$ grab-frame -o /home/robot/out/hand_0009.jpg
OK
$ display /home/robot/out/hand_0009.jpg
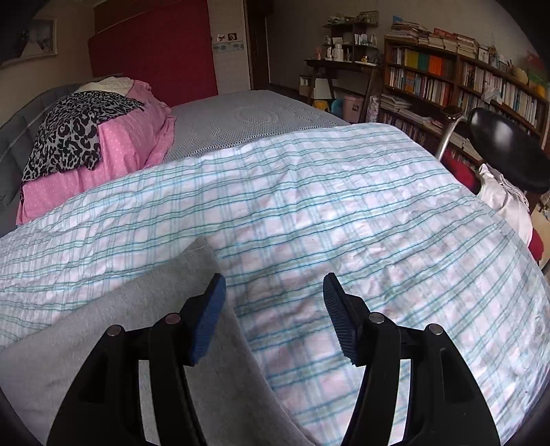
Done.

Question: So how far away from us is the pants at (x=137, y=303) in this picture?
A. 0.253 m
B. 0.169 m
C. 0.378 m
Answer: B

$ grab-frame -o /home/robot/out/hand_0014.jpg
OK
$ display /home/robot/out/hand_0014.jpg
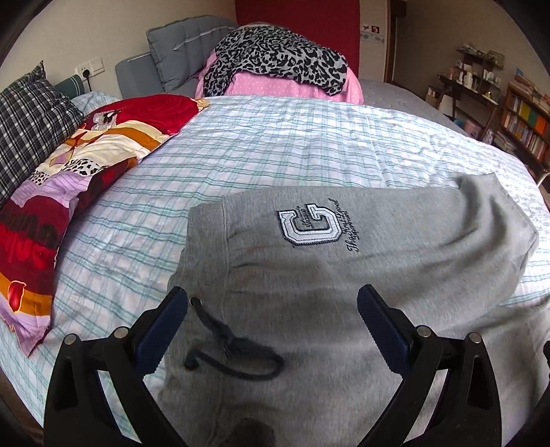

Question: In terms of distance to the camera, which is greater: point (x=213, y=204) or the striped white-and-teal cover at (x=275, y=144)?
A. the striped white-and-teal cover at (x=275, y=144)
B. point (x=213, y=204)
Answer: A

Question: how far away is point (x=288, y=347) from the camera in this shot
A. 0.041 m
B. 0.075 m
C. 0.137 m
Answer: C

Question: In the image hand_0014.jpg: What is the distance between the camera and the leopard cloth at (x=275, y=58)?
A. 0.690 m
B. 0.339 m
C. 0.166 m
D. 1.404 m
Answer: A

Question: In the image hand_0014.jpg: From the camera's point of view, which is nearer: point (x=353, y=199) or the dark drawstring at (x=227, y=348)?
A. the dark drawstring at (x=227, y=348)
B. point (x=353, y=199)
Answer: A

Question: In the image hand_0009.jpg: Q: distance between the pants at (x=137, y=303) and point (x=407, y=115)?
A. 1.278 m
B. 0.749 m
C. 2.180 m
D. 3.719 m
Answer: C

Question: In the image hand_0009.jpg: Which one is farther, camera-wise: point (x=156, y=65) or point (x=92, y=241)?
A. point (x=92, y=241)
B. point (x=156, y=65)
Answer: B

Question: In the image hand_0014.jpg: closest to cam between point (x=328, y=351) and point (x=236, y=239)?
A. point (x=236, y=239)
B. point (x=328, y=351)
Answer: B

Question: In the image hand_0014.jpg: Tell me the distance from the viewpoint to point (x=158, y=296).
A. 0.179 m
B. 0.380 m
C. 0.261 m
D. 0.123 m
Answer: A

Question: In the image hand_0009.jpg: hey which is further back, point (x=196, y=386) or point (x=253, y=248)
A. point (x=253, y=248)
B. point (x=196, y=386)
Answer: A

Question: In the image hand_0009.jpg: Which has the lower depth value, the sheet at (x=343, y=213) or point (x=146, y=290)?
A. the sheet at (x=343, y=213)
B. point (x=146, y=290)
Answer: B

